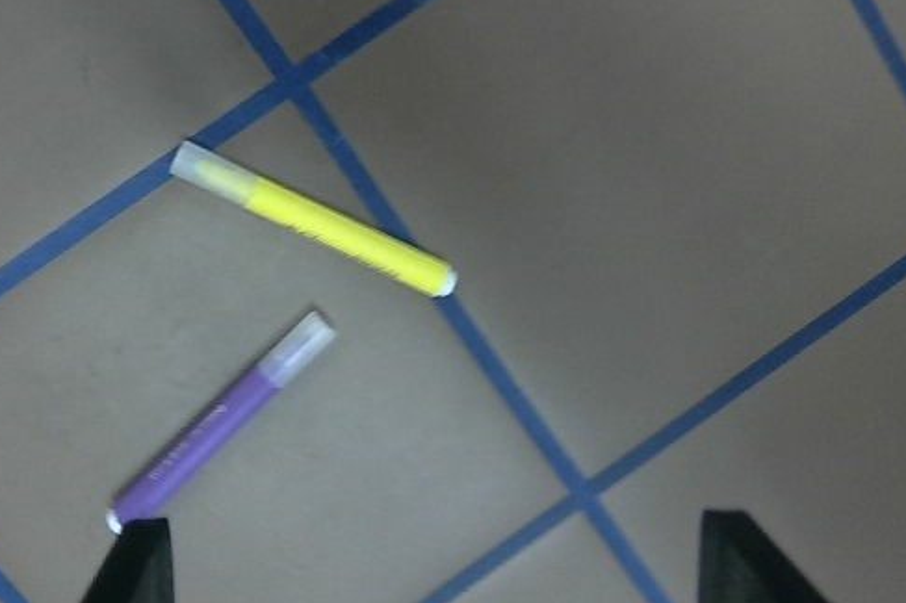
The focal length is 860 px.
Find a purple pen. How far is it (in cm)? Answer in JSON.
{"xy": [220, 427], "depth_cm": 37.9}
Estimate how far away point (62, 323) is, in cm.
36.8
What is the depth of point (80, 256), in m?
0.37
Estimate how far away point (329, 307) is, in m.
0.38
